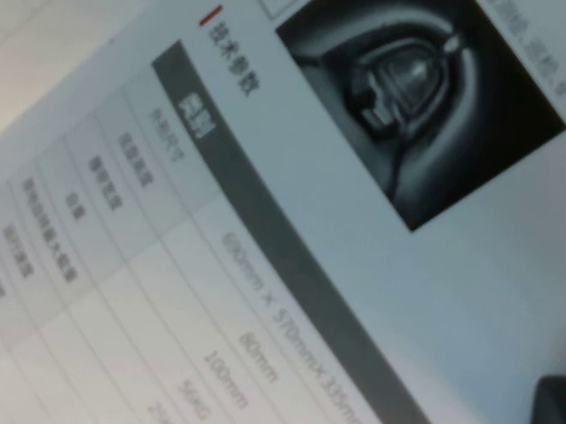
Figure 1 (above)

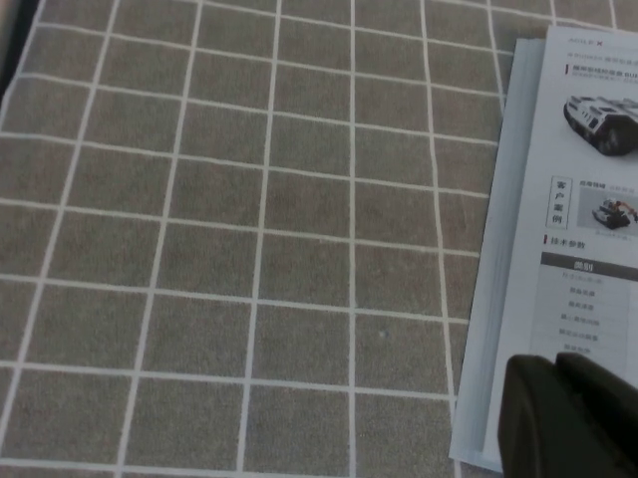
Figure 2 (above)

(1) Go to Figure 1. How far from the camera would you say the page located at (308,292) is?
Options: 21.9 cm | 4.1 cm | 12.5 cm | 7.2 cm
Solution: 12.5 cm
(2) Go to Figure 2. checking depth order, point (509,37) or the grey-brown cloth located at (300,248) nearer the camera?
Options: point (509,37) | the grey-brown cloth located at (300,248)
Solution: the grey-brown cloth located at (300,248)
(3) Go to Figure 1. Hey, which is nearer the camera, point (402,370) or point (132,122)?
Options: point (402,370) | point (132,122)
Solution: point (402,370)
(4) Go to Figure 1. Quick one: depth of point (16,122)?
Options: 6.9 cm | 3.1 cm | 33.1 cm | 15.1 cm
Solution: 15.1 cm
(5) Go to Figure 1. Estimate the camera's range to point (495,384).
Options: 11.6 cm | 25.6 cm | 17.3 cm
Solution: 11.6 cm
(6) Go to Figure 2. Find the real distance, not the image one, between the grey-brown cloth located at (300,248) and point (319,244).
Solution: 1.2 cm
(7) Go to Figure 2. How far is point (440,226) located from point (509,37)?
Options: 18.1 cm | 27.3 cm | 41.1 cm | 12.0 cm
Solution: 18.1 cm
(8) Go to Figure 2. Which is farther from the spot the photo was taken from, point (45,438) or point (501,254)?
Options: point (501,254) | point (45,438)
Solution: point (501,254)
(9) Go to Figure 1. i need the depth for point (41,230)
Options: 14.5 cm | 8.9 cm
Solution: 14.5 cm
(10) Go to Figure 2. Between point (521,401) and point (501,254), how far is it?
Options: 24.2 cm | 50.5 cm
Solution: 24.2 cm
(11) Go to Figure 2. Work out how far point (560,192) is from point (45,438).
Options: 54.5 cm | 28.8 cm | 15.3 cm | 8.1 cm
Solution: 28.8 cm
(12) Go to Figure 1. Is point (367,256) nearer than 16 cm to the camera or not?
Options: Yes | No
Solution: Yes
